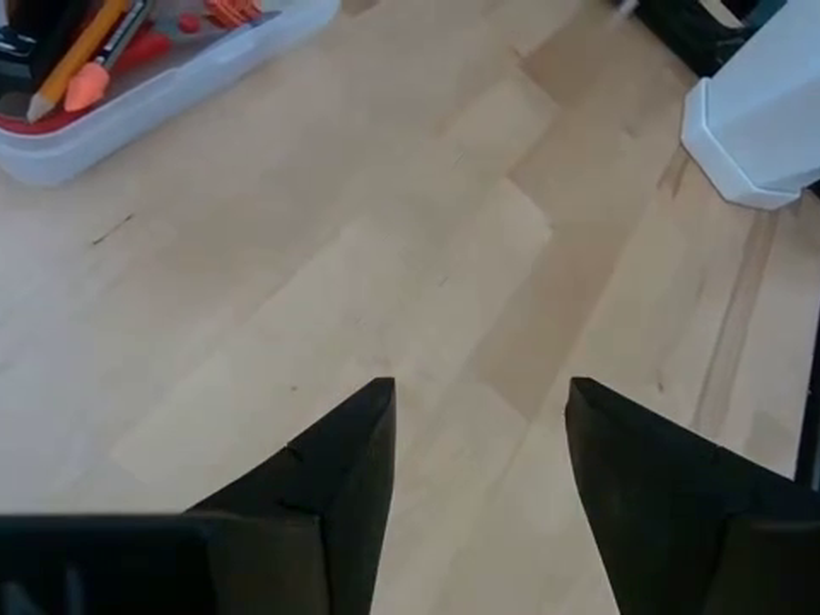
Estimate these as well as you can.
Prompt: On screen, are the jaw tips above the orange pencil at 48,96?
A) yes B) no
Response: B

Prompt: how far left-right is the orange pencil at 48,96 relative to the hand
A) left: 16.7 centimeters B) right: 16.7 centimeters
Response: A

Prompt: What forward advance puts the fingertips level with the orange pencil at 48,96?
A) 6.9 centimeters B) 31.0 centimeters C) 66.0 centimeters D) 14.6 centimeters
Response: D

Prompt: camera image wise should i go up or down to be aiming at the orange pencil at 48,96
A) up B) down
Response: A

